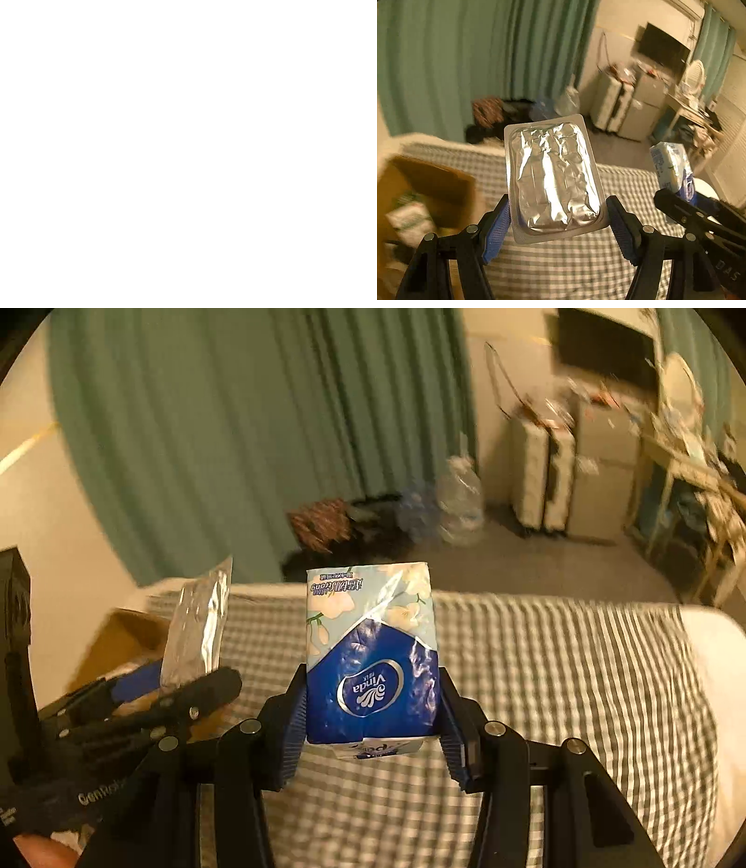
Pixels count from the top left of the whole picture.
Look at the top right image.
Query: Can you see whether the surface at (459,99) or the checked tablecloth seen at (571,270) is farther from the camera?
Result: The surface at (459,99)
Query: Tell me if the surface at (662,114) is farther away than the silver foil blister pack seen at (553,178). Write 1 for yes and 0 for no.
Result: 1
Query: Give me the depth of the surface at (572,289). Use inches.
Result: 9.0 in
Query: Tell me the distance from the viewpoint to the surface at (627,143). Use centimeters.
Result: 173.7 cm
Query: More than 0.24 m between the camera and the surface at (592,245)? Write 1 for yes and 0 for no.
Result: 1
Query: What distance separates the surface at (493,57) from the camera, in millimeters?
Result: 1331 mm
